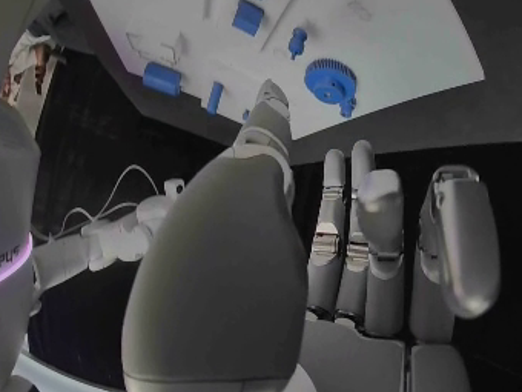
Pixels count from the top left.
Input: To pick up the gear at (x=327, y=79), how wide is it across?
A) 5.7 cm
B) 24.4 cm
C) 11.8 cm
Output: A) 5.7 cm
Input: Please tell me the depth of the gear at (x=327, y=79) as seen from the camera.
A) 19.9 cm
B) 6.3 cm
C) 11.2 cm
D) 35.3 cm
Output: A) 19.9 cm
